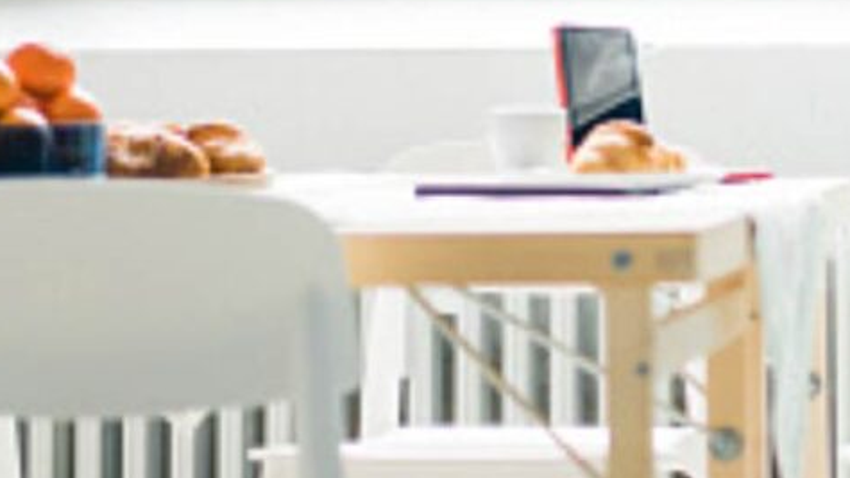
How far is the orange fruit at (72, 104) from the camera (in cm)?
243.6
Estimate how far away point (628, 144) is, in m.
2.629
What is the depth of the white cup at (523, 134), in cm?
273.6
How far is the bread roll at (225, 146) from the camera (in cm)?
257.6
